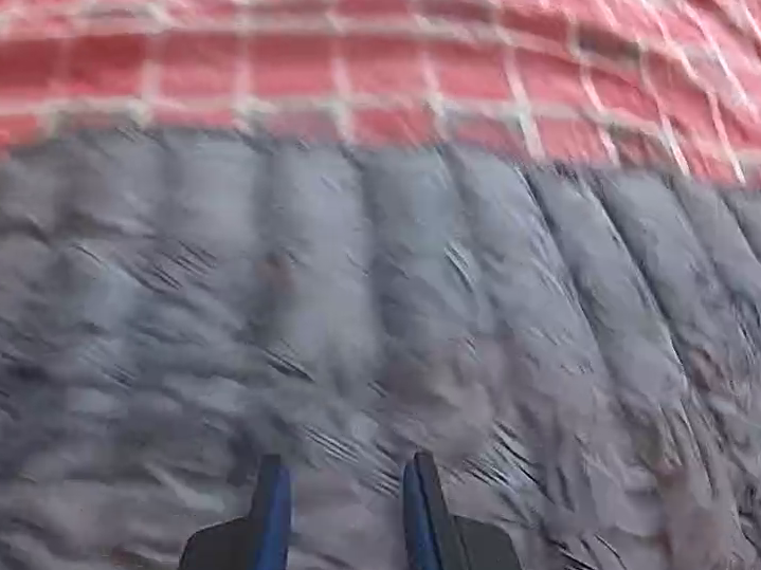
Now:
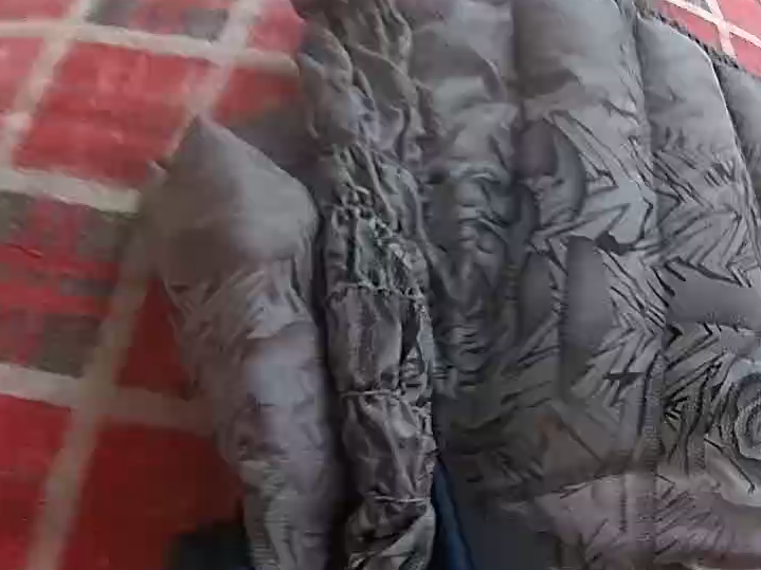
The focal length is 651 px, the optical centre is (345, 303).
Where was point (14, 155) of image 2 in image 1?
out of view
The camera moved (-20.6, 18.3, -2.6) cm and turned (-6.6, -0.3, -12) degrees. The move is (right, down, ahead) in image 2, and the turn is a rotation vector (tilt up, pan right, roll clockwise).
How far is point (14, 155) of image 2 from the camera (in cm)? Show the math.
Match in image 1: out of view, so can't triangulate
Estimated depth ~ 14.9 cm
